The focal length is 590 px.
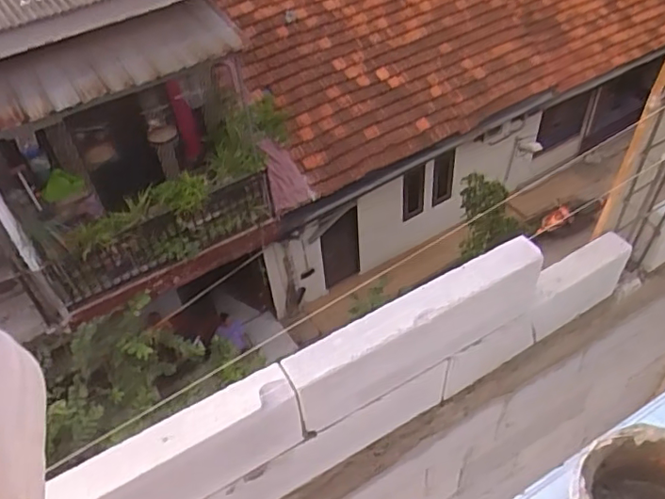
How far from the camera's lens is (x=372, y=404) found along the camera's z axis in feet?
4.042

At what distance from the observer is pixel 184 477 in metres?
1.016

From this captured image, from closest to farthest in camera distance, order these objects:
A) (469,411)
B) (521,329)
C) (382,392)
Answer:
1. (382,392)
2. (521,329)
3. (469,411)

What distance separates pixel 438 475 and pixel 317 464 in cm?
65.2

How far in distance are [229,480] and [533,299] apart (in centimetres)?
76.8

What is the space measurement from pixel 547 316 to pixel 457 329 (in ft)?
1.129

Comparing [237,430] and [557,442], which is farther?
[557,442]

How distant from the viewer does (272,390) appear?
3.363ft

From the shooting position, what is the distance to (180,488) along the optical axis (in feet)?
3.383

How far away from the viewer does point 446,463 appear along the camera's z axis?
172.2 cm

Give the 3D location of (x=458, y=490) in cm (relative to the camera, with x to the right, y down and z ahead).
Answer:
(41.6, 80.0, 194.3)

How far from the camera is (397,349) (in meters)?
1.125

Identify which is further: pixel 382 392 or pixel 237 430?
pixel 382 392

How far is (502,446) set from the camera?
192.8 centimetres

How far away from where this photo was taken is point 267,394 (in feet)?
3.358

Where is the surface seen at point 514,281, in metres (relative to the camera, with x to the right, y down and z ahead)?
(0.379, 0.066, 1.221)

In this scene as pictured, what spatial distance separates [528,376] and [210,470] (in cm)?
96.0

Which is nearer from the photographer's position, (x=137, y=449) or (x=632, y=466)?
(x=137, y=449)

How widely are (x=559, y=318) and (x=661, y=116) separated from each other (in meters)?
0.531

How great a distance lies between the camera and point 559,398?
189.9 centimetres

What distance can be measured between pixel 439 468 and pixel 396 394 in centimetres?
59.2

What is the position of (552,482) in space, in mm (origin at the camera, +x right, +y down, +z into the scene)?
(469, 497, 1250)

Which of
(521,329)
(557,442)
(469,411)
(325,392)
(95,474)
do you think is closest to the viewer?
(95,474)
